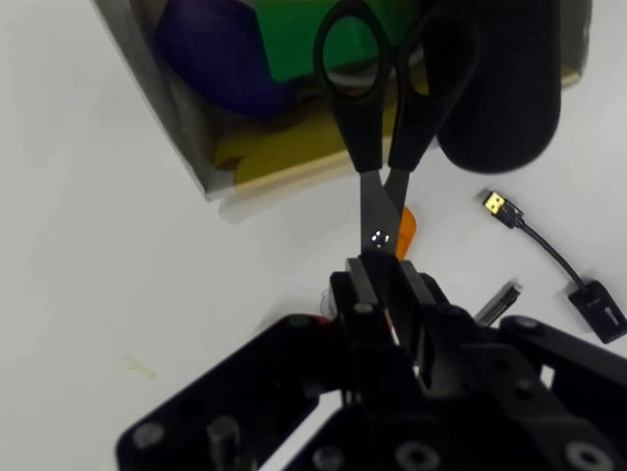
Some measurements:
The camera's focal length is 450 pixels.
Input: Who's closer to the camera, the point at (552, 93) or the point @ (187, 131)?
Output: point at (552, 93)
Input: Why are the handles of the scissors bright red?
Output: They aren't red; they're black.
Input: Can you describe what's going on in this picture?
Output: A black gripper is holding a pair of scissors by the blades, with the handles pointing away from it, above a white surface. Near the top is an open box with colorful things in and over it, including something green and something dark blue. A short black cable adapter lies on the surface to the right, and part of an orange object shows behind the scissors.
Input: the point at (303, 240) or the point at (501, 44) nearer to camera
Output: point at (501, 44)
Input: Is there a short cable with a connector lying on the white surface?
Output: Yes, on the right side.
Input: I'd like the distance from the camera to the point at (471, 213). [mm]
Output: 343
